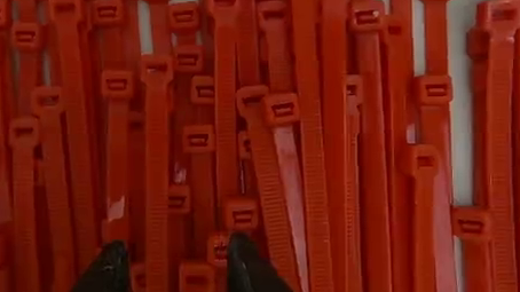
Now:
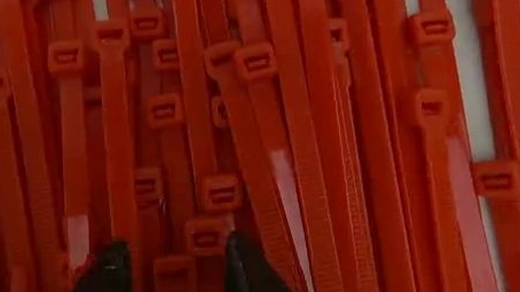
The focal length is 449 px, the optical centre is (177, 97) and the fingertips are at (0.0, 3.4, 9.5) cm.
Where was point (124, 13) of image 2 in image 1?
[167, 46]
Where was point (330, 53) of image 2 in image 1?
[345, 105]
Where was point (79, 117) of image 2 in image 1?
[123, 136]
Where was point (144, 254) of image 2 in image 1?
[172, 259]
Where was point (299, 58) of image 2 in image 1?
[318, 107]
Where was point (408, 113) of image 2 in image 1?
[404, 164]
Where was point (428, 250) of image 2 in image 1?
[407, 276]
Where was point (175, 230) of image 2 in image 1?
[198, 241]
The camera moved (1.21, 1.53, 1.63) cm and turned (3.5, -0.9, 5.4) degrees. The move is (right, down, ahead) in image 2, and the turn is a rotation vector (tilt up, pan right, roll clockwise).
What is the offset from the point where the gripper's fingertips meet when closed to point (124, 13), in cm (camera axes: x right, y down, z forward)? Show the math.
Same point in image 1: (167, 46)
Lens distortion: small
With the camera's turn undone = (167, 46) rotated by (-3.5, 0.9, -5.4) degrees = (171, 74)
Shift in y = 74 - 13 = 61 px
Pixels from centre = 74 - 97 = -23 px
Depth = (focal length × move down - pixels from centre × move ahead) / shift = (449 × 1.53 - (-23) × 1.63) / 61 = (686.97 - (-37.49)) / 61 = 724.46 / 61 = 11.9 cm
Right of the camera = (x - centre x) × depth / focal length = (124 - 177) × 11.9 / 449 = -1.4 cm
Down from the camera = (y - centre y) × depth / focal length = (13 - 97) × 11.9 / 449 = -2.2 cm
Offset = (right, down, depth) - fingertips = (-1.4, -2.2, 11.9) - (0.0, 3.4, 9.5) = (-1.4, -5.6, 2.4) cm
Would closing now pinch that exact spot? no
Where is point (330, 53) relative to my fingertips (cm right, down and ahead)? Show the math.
Same point in image 1: (345, 105)
Lens distortion: small
With the camera's turn undone = (345, 105) rotated by (-3.5, 0.9, -5.4) degrees = (355, 116)
Shift in y = 116 - 53 = 63 px
Pixels from centre = 116 - 97 = 19 px
Depth = (focal length × move down - pixels from centre × move ahead) / shift = (449 × 1.53 - 19 × 1.63) / 63 = (686.97 - 30.97) / 63 = 656 / 63 = 10.4 cm
Right of the camera = (x - centre x) × depth / focal length = (330 - 177) × 10.4 / 449 = 3.5 cm
Down from the camera = (y - centre y) × depth / focal length = (53 - 97) × 10.4 / 449 = -1.0 cm
Offset = (right, down, depth) - fingertips = (3.5, -1.0, 10.4) - (0.0, 3.4, 9.5) = (3.5, -4.4, 0.9) cm
Would closing now pinch that exact spot? no
